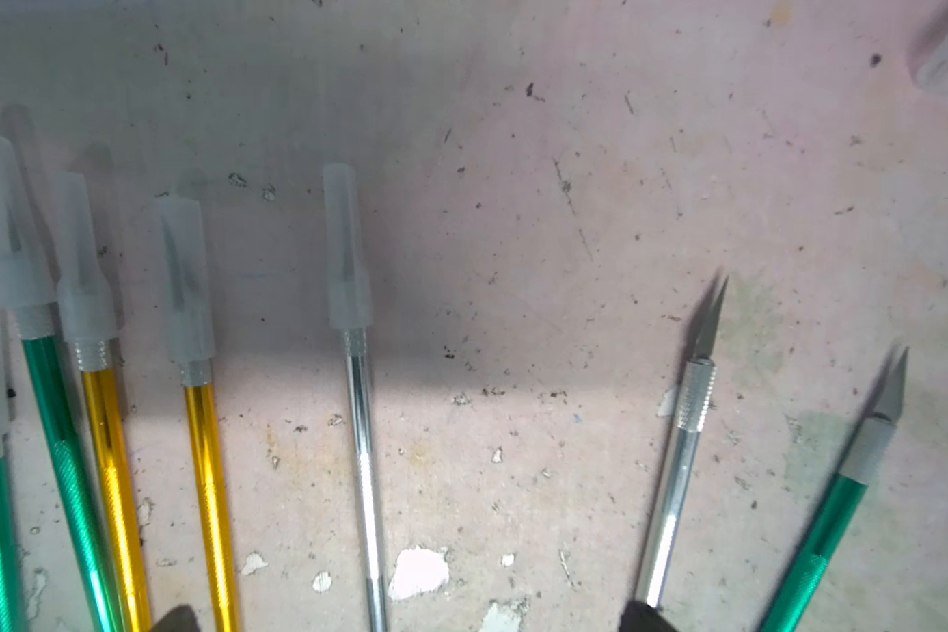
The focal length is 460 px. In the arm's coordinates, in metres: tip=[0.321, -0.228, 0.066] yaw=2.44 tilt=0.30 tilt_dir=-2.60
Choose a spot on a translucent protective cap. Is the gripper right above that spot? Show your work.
Translucent protective cap: at (346, 269)
Where the gripper would land: (392, 488)
Gap right in the image ≈ -0.013 m
Gap up in the image ≈ 0.064 m
Image right, in the arm's axes = (cos(yaw), sin(yaw)) = (cos(2.44), sin(2.44)) = (-0.764, 0.645)
Image up, in the arm's axes = (-sin(yaw), cos(yaw)) = (-0.645, -0.764)
Move = gap right * image right + gap up * image up = -0.013 * (-0.764, 0.645) + 0.064 * (-0.645, -0.764) = (-0.031, -0.057) m
New position = tip + move = (0.321, -0.228) + (-0.031, -0.057) = (0.290, -0.285) m
Length of the move = sqrt((-0.031)^2 + (-0.057)^2) = 0.065 m
Lined up (within 0.02 m)? 0.065 >= 0.02, so no
